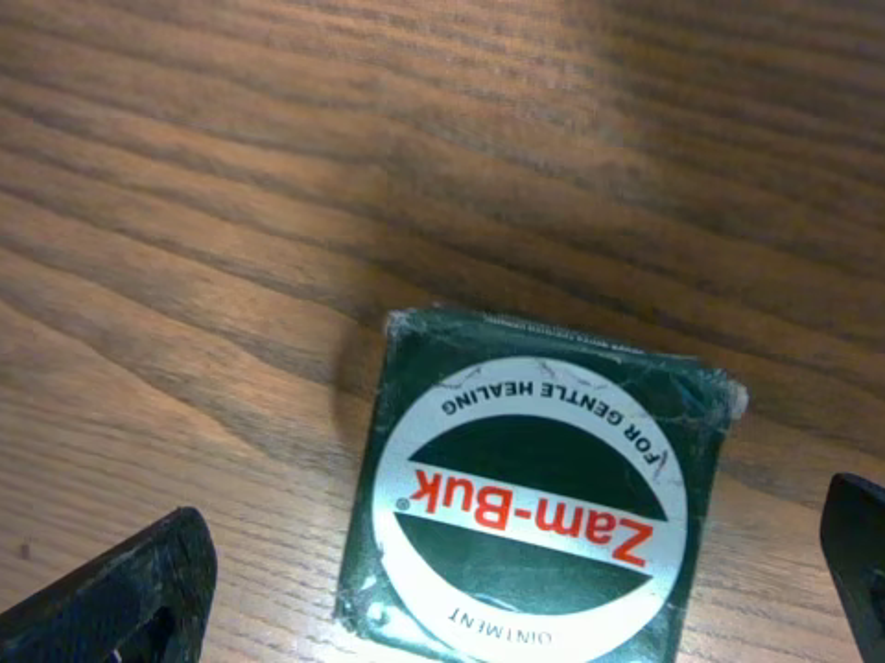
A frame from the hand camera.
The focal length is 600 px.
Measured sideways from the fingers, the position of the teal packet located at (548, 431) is 9 millimeters to the right.
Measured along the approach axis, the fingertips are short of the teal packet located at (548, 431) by 16 millimeters.
